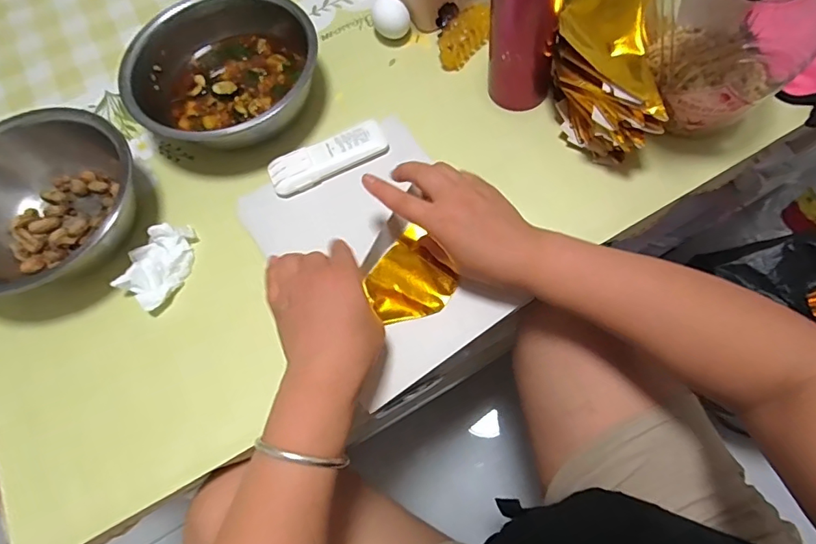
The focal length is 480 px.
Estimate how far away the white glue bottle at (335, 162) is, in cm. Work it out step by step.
Edge pixels: (271, 182), (384, 134)
Actual size: about 13.0 cm
Size in pixels = sqrt((384 - 271)^2 + (182 - 134)^2) = 123 px
Depth = focal length * actual size / size in pixels = 480 * 13.0 / 123 = 50.7 cm
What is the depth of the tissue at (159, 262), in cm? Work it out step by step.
Edge pixels: (189, 227), (135, 299)
Actual size: about 8.8 cm
Size in pixels = sqrt((189 - 135)^2 + (299 - 227)^2) = 90 px
Depth = focal length * actual size / size in pixels = 480 * 8.8 / 90 = 46.9 cm
